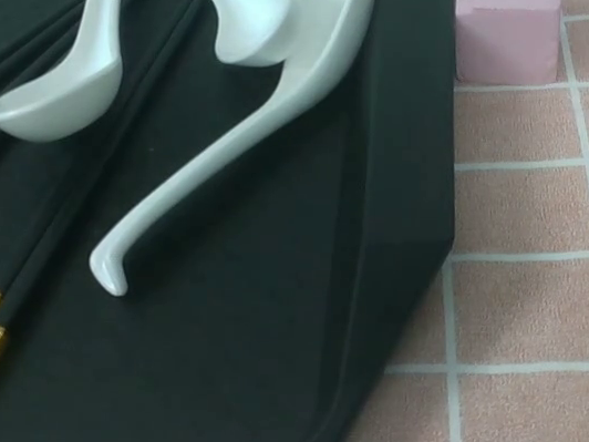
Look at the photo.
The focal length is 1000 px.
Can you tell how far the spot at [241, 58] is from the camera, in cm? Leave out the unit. 40.8
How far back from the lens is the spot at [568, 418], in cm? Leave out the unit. 30.2
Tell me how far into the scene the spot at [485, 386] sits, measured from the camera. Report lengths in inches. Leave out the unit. 12.3
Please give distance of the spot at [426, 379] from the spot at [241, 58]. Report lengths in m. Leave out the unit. 0.160
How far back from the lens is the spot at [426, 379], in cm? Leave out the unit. 31.7
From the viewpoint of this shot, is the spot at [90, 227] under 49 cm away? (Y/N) Y
